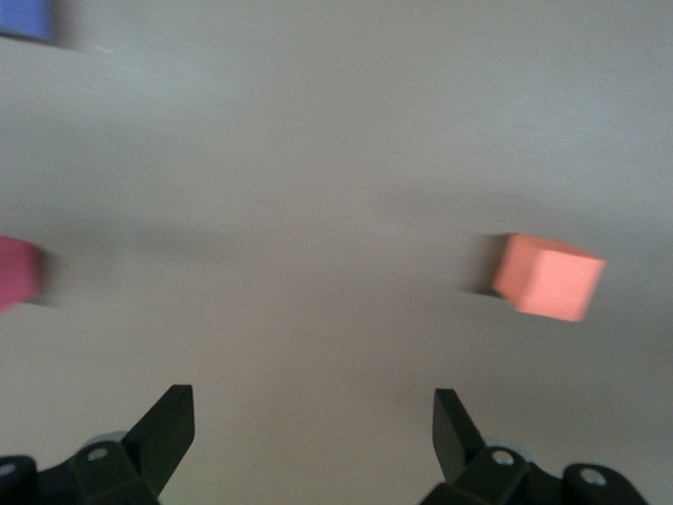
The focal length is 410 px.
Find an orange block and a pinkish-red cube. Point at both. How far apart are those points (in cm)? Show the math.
Orange block: at (548, 278), depth: about 36.5 cm
Pinkish-red cube: at (19, 257), depth: about 40.1 cm
Gap across the image: about 50.6 cm
Depth gap = 40.1 - 36.5 = 3.6 cm
Total distance = sqrt(gap across the image^2 + depth gap^2) = sqrt(50.6^2 + 3.6^2) = 50.7 cm
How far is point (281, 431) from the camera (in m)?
0.485
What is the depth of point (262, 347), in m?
0.451
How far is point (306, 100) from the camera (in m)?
0.375
